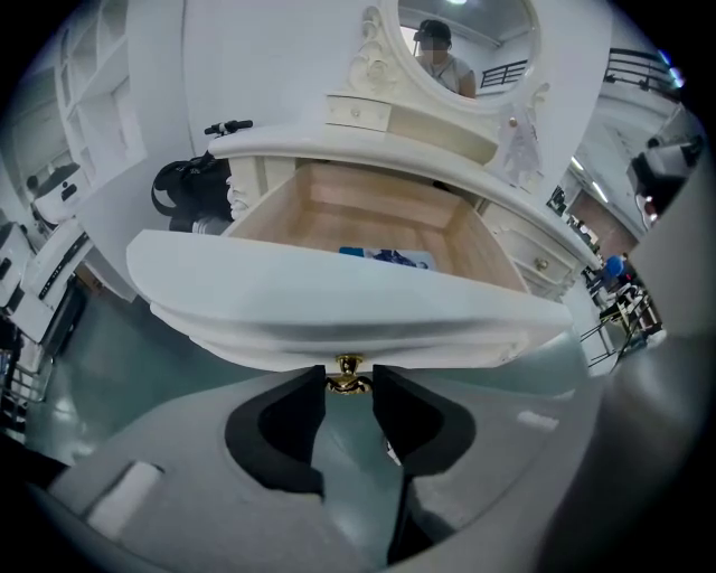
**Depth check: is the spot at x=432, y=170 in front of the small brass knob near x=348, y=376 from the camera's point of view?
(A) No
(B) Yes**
A

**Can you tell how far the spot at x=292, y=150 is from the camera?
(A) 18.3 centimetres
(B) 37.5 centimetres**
A

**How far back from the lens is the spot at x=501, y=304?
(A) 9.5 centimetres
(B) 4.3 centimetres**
A

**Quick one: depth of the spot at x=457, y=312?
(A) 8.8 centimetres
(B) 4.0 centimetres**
A

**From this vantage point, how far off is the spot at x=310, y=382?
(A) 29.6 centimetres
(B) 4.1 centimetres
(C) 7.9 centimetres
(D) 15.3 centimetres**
C

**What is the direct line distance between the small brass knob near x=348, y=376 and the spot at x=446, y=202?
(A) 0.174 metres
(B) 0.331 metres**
B

